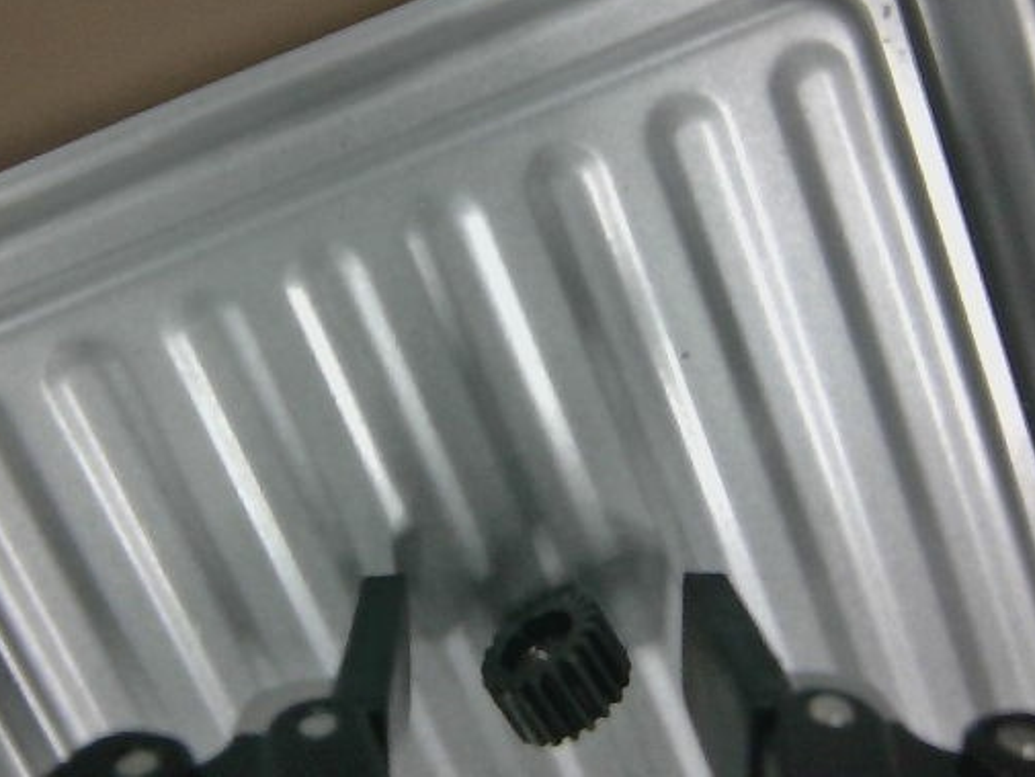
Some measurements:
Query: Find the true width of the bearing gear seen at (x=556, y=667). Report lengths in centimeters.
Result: Best guess: 2.1 cm.
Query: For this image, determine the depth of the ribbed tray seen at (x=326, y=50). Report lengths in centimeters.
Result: The camera is 13.4 cm from the ribbed tray seen at (x=326, y=50).
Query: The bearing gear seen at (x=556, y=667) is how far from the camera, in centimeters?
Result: Looks like 14.1 cm.
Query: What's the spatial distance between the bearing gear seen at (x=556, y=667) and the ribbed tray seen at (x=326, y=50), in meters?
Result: Estimated: 0.096 m.
